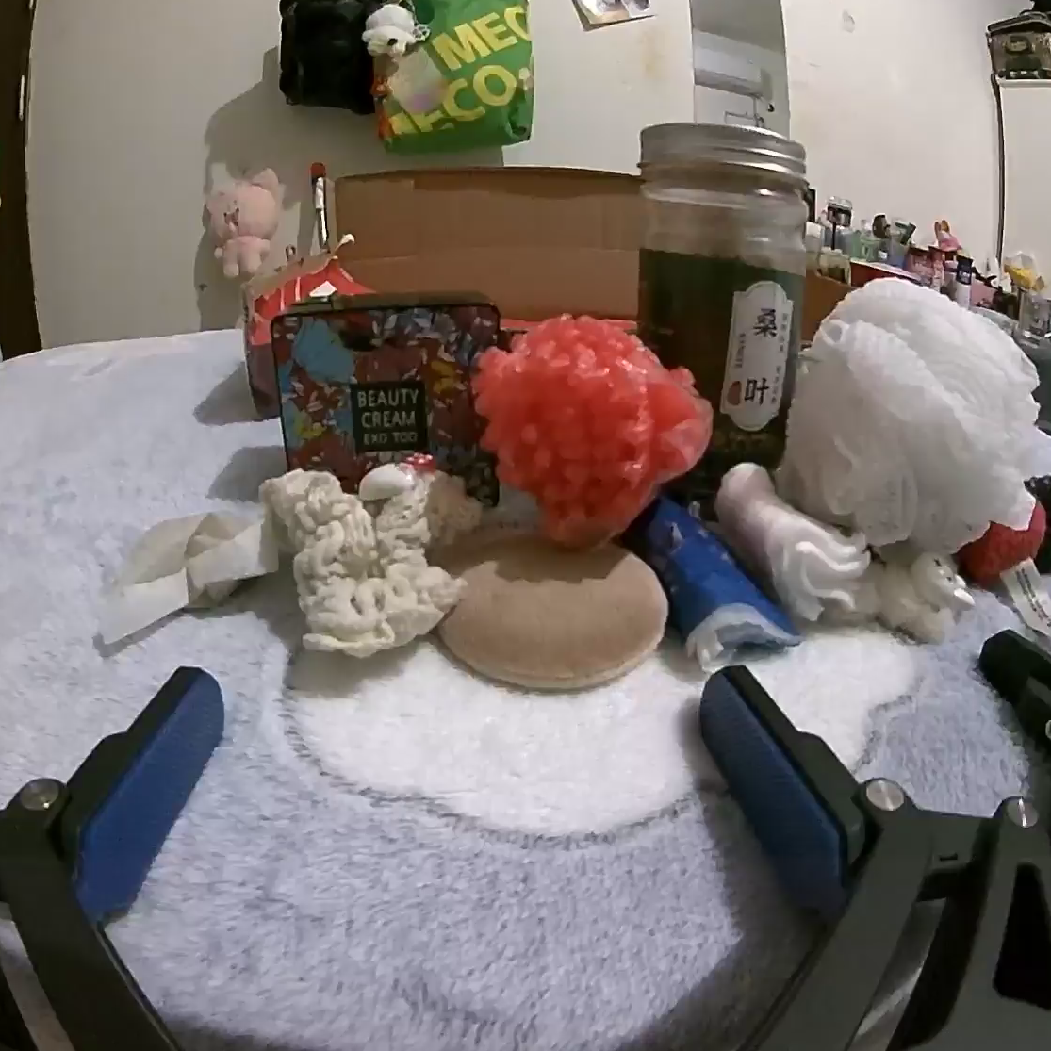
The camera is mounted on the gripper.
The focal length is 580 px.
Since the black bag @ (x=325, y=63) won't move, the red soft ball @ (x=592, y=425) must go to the left in the image to meet it.
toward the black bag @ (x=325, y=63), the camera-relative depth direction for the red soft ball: farther
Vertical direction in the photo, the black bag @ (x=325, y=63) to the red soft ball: down.
